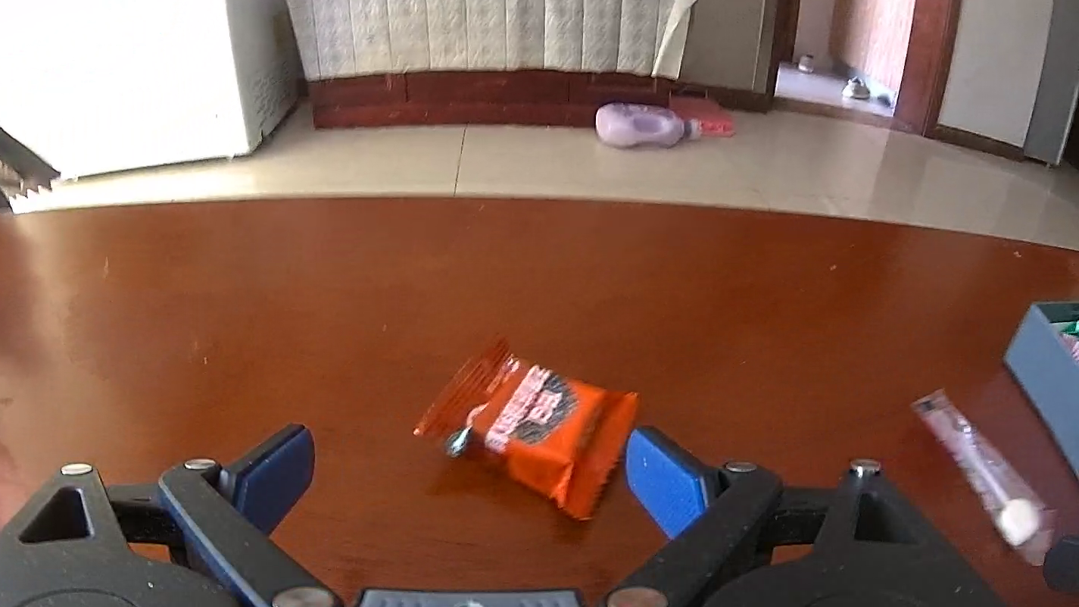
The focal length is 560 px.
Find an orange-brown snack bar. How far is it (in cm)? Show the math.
Pixel: (555, 430)
Edges: (504, 469), (553, 371)
Apparent size = √((553 − 504)² + (469 − 371)²) = 110 px
Actual size ≈ 4.1 cm
Distance from the camera = focal length × actual size ÷ apparent size = 560 × 4.1 ÷ 110 = 20.9 cm
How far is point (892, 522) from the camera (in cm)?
6.5
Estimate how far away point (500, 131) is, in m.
1.674
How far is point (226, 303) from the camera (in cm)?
27.8
